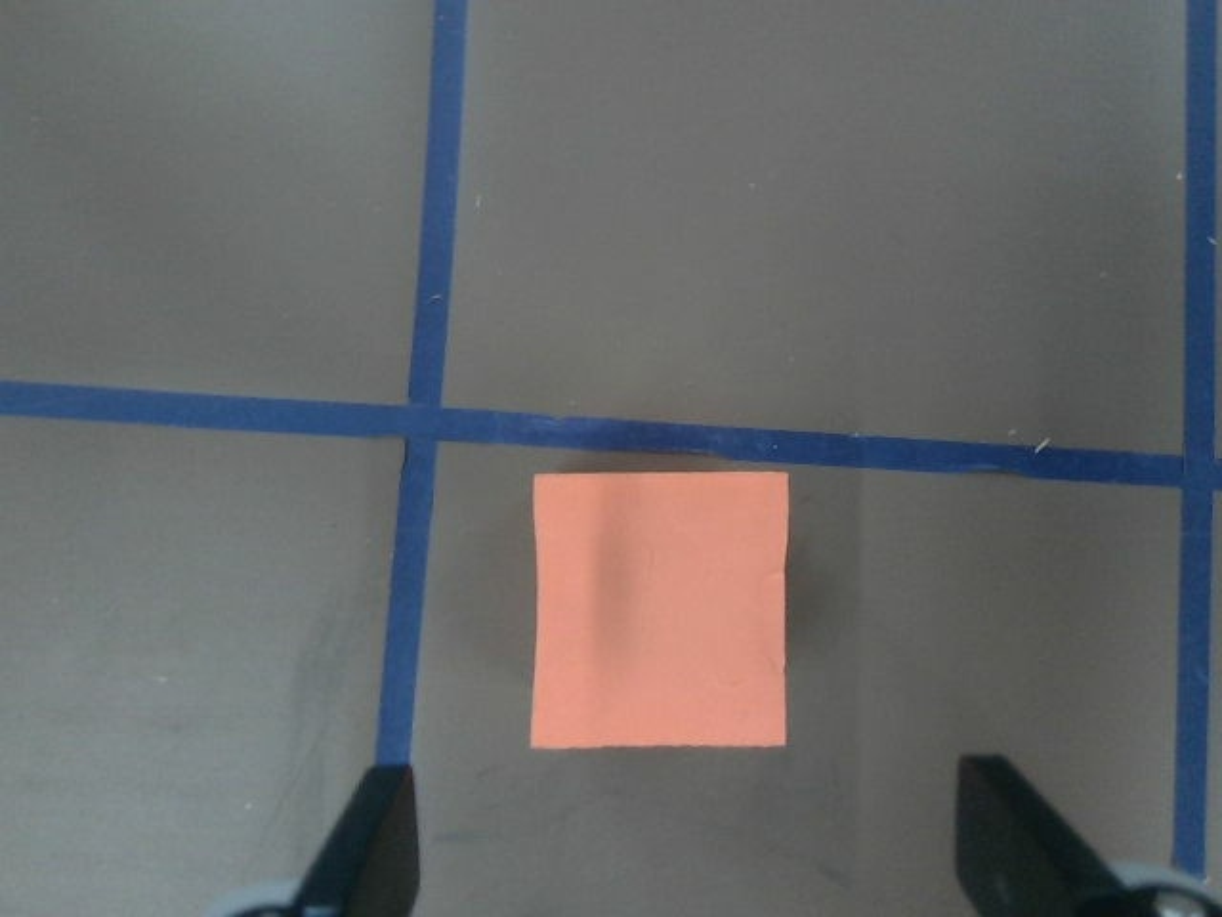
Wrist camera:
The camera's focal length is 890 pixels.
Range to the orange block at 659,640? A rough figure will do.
about 20 centimeters

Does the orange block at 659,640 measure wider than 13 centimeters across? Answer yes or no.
no

